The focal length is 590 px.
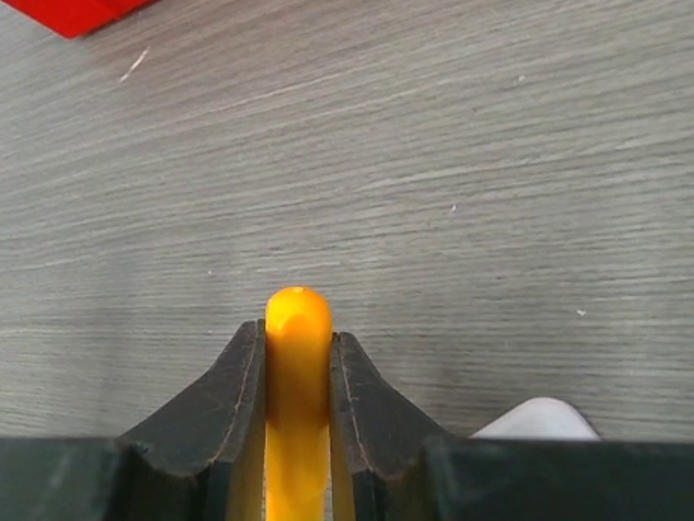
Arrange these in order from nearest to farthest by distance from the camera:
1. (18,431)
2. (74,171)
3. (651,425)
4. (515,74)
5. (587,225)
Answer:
(651,425)
(587,225)
(515,74)
(18,431)
(74,171)

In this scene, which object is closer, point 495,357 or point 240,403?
point 240,403

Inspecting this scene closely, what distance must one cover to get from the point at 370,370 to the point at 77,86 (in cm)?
30.5

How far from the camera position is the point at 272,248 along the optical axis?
0.761 ft

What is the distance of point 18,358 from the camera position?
0.968 feet

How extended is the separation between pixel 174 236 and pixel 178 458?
0.667 feet

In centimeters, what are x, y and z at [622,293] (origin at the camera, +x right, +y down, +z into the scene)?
(7.5, 0.9, 16.6)

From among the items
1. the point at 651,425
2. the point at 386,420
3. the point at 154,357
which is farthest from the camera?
the point at 154,357

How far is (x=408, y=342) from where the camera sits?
19.3cm

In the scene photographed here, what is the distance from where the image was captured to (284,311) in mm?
128

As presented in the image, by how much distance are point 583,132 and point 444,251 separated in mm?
55

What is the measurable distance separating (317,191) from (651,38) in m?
0.119

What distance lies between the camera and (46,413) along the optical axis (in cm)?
27.2

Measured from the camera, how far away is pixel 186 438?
7.9cm

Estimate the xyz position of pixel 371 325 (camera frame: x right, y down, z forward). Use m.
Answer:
(0.008, 0.022, 0.201)

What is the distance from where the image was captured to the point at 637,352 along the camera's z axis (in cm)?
16.0

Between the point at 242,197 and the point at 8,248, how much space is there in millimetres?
173

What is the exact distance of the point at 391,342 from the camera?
196 mm

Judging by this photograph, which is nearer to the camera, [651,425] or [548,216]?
[651,425]

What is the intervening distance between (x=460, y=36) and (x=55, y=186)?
23.4 cm

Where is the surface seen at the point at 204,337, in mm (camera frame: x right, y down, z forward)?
(-58, 31, 237)

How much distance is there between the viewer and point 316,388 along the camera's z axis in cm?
13.0

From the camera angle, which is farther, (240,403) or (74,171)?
(74,171)
